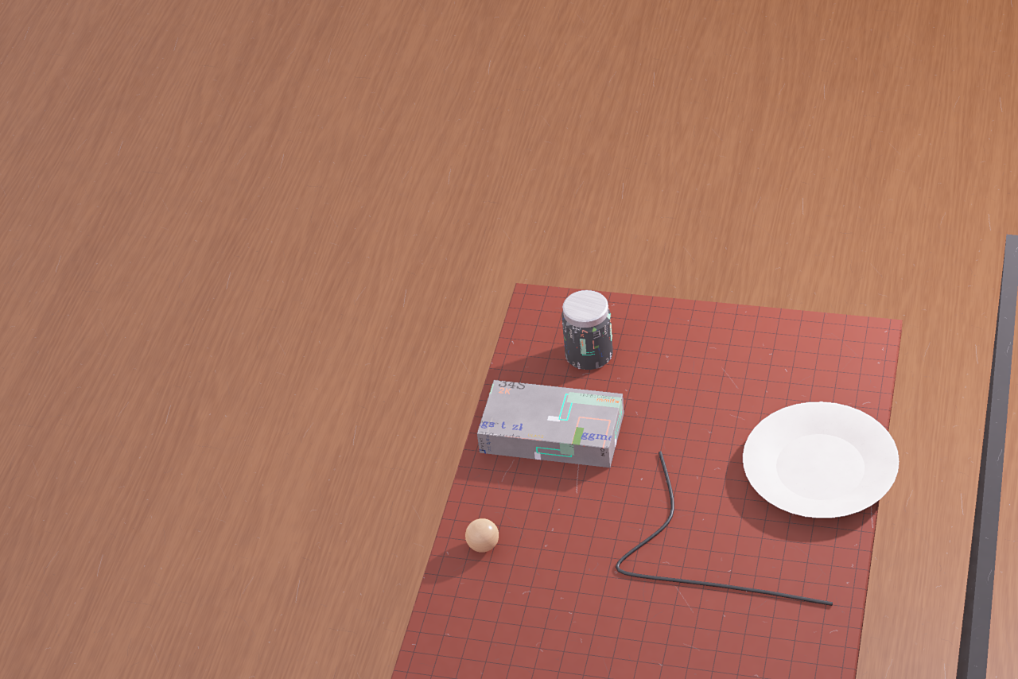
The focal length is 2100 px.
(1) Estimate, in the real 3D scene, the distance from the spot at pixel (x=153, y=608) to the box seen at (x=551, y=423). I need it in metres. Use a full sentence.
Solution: A string stretched from the spot at pixel (x=153, y=608) to the box seen at (x=551, y=423) would measure 1.26 m.
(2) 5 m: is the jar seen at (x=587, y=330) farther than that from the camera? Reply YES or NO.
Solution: NO
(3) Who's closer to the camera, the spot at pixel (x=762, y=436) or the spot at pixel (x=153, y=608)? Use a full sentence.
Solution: Of the spot at pixel (x=762, y=436) and the spot at pixel (x=153, y=608), the one in front from the camera's view is the spot at pixel (x=762, y=436).
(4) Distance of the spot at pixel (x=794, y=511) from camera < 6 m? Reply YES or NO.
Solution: YES
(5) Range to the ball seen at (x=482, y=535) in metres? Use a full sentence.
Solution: In this image, the depth of the ball seen at (x=482, y=535) is roughly 2.67 m.
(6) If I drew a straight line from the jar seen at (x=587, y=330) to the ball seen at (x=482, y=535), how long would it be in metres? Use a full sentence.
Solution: The jar seen at (x=587, y=330) and the ball seen at (x=482, y=535) sit about 0.35 m from each other.
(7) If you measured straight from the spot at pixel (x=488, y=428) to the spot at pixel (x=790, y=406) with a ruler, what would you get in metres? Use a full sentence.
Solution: The vector from the spot at pixel (x=488, y=428) to the spot at pixel (x=790, y=406) has a length of 0.40 m.
